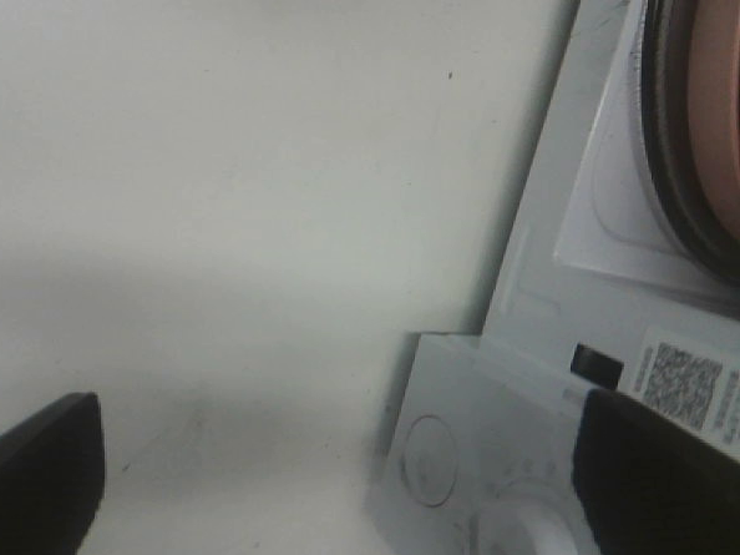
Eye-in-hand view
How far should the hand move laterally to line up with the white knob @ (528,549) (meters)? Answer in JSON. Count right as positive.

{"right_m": 0.060}

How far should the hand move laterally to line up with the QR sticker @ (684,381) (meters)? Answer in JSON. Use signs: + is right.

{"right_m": 0.100}

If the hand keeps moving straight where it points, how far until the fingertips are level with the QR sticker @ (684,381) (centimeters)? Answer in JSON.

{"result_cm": 5.5}

